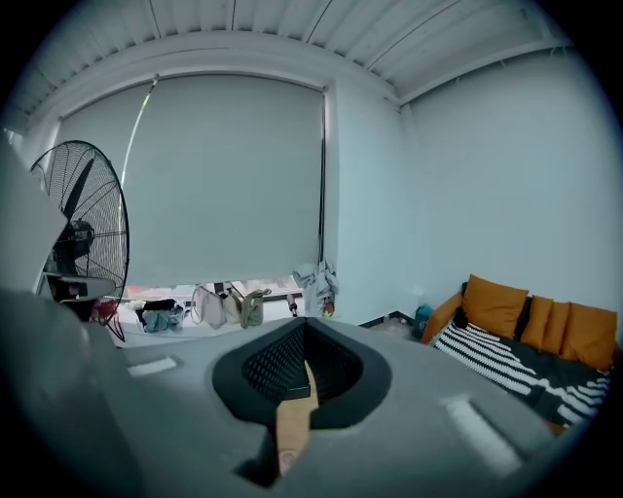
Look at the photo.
From the camera, how far is pixel (385, 264)?
approximately 1.35 meters
Estimate depth: pixel (437, 291).
approximately 1.18 meters
Kindly provide the distance between pixel (395, 270) and pixel (280, 211).
approximately 1.30 meters
Estimate the distance that separates pixel (385, 264) and pixel (390, 180).
approximately 0.82 meters
Compute the norm of the vector from pixel (437, 291) to pixel (423, 175).
approximately 1.22 meters
Along the viewing direction, how far away is pixel (187, 291)?
approximately 1.12 meters
Let me know the depth of pixel (395, 270).
approximately 1.43 meters
